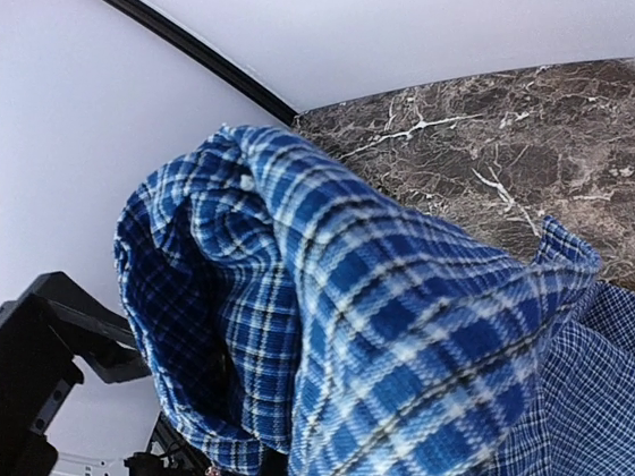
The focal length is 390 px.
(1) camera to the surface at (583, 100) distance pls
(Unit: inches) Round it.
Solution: approximately 15 in
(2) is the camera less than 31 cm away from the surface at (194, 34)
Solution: no
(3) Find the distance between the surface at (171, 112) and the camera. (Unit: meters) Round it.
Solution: approximately 0.69 m
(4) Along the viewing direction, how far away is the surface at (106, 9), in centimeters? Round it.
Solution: approximately 57 cm
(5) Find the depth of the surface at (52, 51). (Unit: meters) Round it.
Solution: approximately 0.52 m
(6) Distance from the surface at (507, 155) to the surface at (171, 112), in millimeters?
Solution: approximately 591 mm
